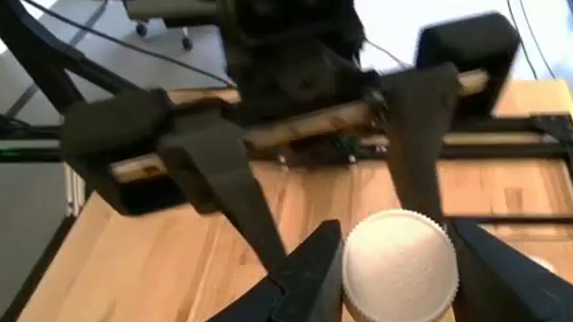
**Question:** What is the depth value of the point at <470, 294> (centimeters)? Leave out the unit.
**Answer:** 7.8

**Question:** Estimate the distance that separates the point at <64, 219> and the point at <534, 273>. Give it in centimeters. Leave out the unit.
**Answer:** 75.4

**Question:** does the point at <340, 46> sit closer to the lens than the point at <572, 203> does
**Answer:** Yes.

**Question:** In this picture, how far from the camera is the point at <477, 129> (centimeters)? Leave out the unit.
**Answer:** 64.7

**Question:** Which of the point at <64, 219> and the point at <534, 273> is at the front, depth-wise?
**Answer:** point at <534, 273>

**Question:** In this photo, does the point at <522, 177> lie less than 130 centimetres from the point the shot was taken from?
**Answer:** Yes.

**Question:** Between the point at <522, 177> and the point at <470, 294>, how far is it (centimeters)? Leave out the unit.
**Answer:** 59.2

